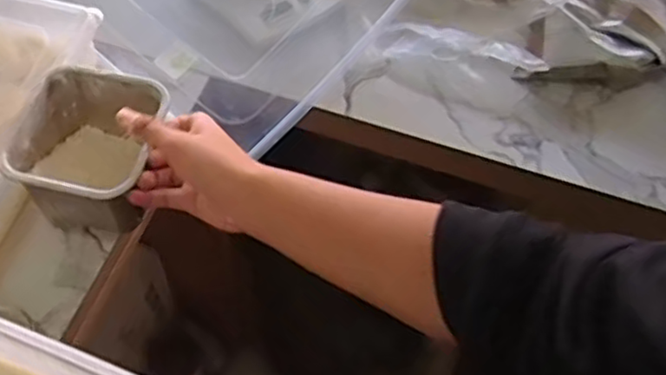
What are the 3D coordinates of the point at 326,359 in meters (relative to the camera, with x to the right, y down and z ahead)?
(-0.019, 0.305, 1.292)

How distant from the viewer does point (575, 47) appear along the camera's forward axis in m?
0.680

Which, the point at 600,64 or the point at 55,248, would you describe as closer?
the point at 55,248

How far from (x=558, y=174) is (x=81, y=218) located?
1.388ft

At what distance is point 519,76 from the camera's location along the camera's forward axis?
68.7 centimetres

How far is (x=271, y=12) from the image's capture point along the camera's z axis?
0.697 m

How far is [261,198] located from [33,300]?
22.6cm

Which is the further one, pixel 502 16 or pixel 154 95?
pixel 502 16

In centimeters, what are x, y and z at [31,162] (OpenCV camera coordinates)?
(-25.8, -2.1, 56.0)

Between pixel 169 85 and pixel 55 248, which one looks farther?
pixel 169 85

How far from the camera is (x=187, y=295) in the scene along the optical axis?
1.240m

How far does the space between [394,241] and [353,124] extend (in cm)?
24.2

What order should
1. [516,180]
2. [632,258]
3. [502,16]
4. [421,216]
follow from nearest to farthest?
[632,258] → [421,216] → [516,180] → [502,16]

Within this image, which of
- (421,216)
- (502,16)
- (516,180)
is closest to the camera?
(421,216)

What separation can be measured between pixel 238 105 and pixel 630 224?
1.192 ft

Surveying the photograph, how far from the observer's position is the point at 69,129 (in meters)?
0.603

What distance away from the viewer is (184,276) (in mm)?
1234

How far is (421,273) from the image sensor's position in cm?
44.6

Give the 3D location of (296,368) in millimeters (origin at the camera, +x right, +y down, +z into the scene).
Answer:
(-74, 322, 1291)

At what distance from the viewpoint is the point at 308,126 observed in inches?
27.32

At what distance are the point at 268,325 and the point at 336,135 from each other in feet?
2.203

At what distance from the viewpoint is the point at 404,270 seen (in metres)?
0.451
